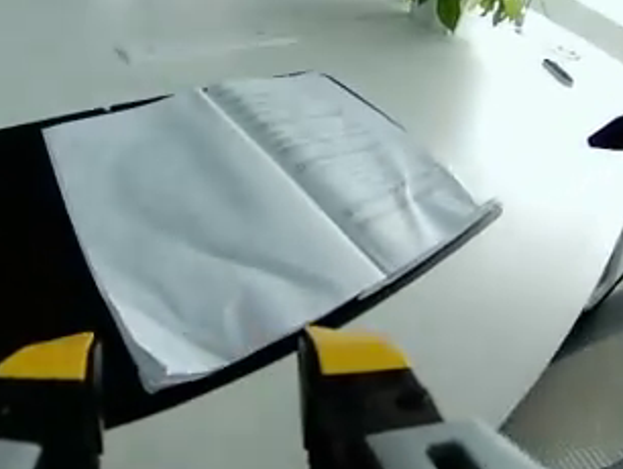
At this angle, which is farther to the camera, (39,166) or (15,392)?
(39,166)

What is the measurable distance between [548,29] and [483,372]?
1.644m

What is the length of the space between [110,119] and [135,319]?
0.785 feet

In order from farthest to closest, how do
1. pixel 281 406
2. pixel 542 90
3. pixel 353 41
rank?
pixel 542 90, pixel 353 41, pixel 281 406

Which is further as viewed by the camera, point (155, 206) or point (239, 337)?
point (155, 206)

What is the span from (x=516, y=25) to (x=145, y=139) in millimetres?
1376

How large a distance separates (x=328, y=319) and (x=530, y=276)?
0.699ft

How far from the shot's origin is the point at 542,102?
72.3 cm

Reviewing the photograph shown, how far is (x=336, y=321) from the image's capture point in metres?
0.302

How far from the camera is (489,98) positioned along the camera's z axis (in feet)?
2.176

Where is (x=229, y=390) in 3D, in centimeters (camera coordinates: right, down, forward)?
(-4.4, 9.6, 24.6)

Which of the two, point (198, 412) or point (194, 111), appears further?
point (194, 111)

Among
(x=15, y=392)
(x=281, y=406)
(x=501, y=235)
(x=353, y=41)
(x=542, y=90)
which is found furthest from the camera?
(x=542, y=90)

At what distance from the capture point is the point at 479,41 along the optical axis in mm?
935

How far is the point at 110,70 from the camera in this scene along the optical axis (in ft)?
1.535

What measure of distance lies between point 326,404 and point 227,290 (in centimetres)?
21.4

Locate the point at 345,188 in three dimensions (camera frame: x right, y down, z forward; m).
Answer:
(0.030, -0.040, 0.386)

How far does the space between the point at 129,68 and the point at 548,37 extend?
1.428 metres

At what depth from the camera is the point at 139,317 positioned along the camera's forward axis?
0.258 meters

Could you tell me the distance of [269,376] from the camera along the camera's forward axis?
0.854 ft

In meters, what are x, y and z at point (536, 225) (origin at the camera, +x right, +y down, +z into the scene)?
(0.254, 0.004, 0.435)

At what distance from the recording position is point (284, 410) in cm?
24.7

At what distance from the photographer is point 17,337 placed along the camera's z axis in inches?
8.67
